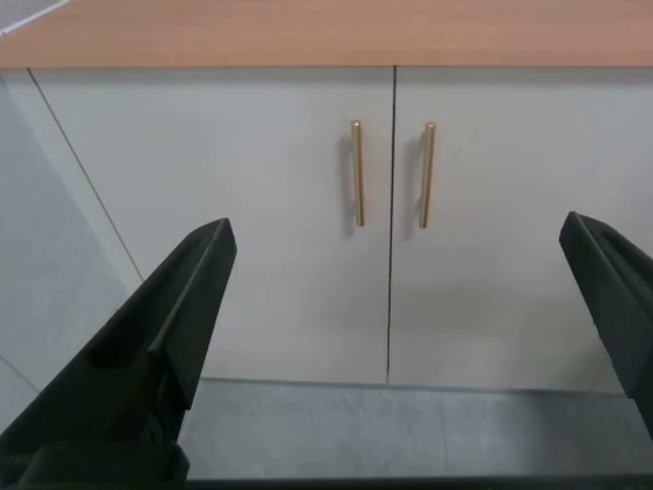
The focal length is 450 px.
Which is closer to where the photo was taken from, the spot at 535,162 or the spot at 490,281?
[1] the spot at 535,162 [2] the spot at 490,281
[1]
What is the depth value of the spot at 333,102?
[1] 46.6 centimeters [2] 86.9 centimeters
[1]
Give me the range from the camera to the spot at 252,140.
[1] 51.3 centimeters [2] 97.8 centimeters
[1]
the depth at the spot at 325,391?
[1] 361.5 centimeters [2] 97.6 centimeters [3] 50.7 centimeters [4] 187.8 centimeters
[2]
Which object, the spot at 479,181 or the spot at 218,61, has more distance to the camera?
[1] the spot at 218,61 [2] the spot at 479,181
[2]
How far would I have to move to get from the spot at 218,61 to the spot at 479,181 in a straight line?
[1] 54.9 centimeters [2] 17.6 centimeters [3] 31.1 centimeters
[3]
